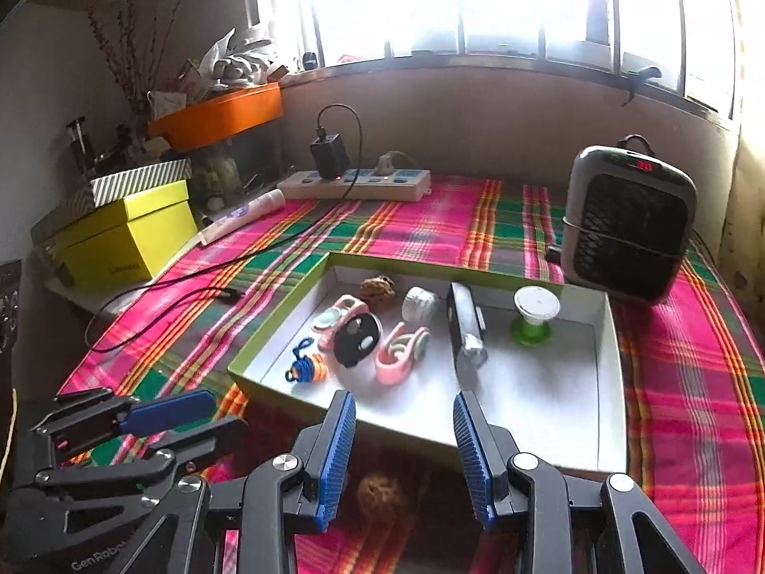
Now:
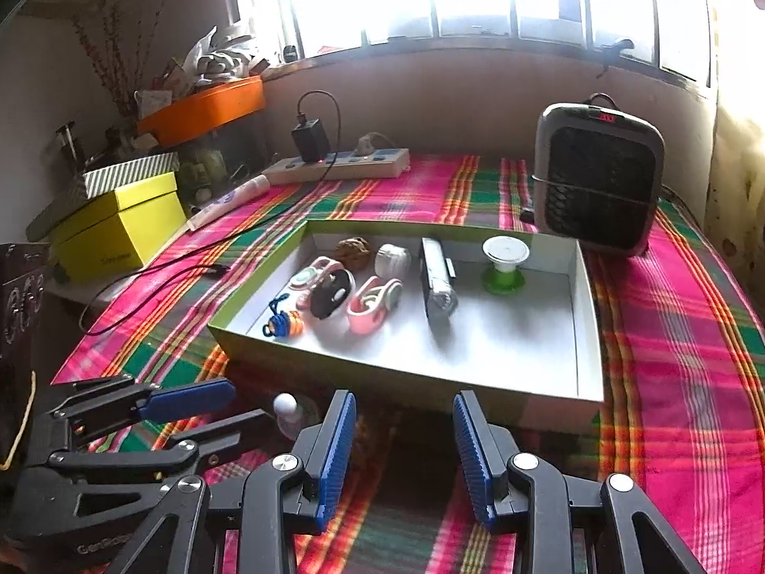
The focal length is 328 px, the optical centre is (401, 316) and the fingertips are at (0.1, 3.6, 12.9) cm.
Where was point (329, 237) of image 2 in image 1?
[352, 271]
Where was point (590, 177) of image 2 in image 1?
[622, 226]
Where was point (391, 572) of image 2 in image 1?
out of view
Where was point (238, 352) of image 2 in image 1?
[260, 398]
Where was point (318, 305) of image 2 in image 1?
[343, 351]
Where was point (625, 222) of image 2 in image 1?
[651, 272]
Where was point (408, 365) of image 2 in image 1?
[439, 429]
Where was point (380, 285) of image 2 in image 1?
[408, 332]
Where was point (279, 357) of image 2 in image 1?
[304, 408]
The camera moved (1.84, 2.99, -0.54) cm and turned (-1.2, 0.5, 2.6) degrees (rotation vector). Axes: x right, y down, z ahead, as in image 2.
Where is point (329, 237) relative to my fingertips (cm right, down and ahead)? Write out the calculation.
Same point in image 1: (352, 271)
Lens distortion: too large to triangulate
Depth ≈ 29.6 cm
Right of the camera ≈ -6.8 cm
Down from the camera ≈ -7.5 cm
Offset = (right, down, depth) - fingertips = (-6.8, -7.5, 29.6) - (0.1, 3.6, 12.9) = (-6.9, -11.1, 16.7) cm
Between the fingers? no
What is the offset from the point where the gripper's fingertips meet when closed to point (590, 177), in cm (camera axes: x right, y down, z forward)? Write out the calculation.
Same point in image 1: (622, 226)
Lens distortion: too large to triangulate
Depth ≈ 22.0 cm
Right of the camera ≈ 15.6 cm
Down from the camera ≈ -11.5 cm
Offset = (right, down, depth) - fingertips = (15.6, -11.5, 22.0) - (0.1, 3.6, 12.9) = (15.5, -15.1, 9.1) cm
Between the fingers? no
